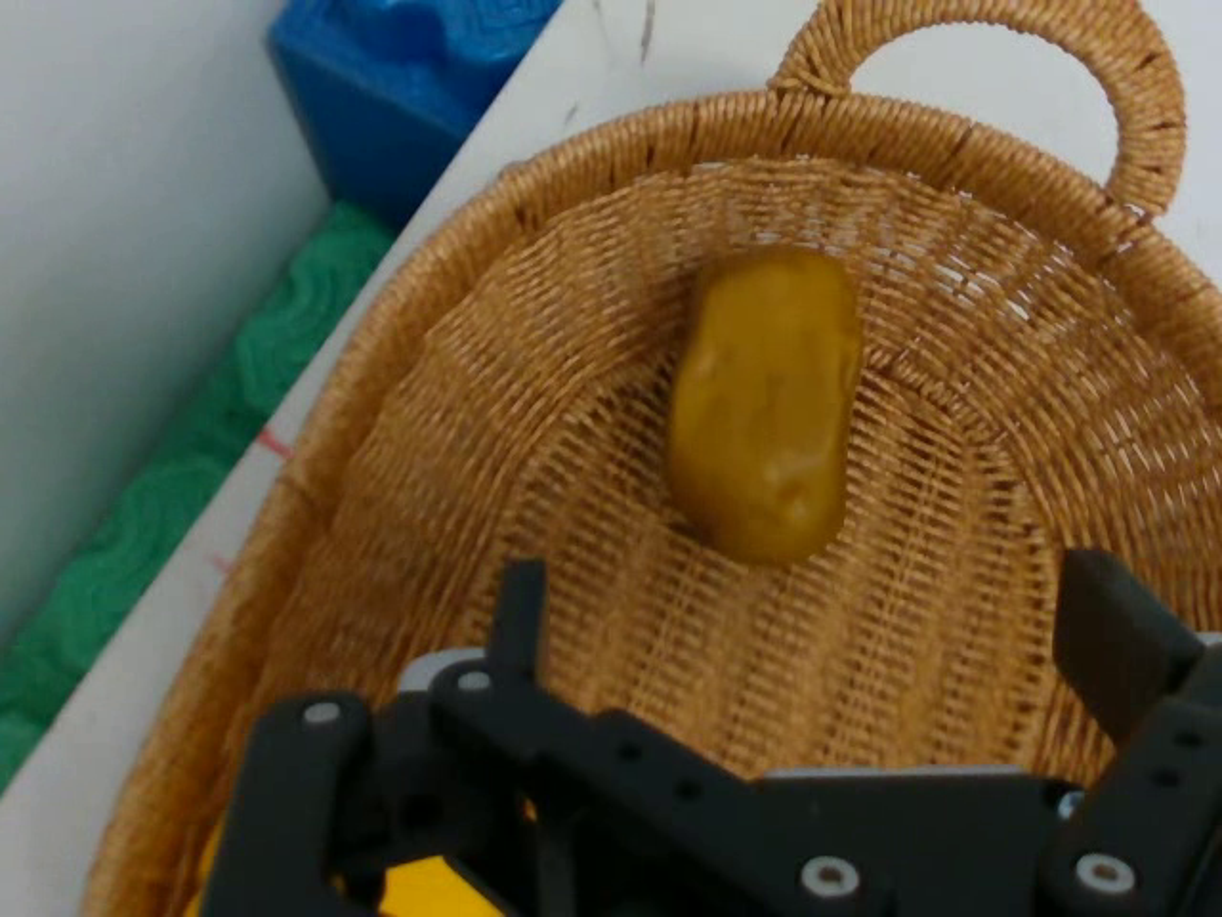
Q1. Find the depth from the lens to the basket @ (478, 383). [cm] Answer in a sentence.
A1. Relative to the camera, the basket @ (478, 383) sits at a depth of 35cm.

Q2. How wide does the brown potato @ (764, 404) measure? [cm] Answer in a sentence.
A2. Width-wise, the brown potato @ (764, 404) comes in at 5cm.

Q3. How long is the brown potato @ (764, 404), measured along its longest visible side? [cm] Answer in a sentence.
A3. A ruler laid along the brown potato @ (764, 404) would read about 9cm.

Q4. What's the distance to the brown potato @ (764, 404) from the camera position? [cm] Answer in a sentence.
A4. Relative to the camera, the brown potato @ (764, 404) sits at a depth of 32cm.

